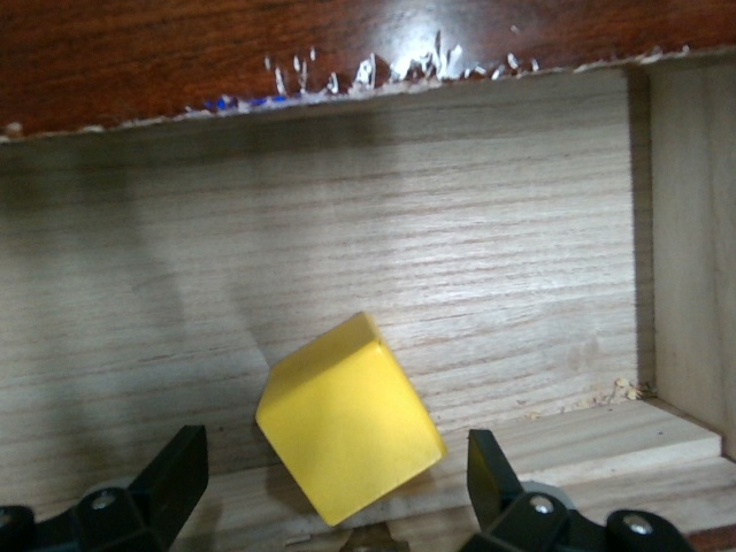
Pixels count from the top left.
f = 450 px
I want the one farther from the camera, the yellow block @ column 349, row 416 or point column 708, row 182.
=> point column 708, row 182
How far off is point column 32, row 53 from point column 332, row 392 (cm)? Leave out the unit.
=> 11.5
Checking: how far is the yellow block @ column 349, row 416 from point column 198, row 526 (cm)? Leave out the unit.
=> 7.8
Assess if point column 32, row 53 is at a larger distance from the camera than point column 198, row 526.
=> No.
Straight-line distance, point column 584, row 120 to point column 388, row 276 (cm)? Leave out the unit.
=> 10.9
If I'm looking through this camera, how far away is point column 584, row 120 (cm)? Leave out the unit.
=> 19.2
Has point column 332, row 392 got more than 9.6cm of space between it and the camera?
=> Yes.
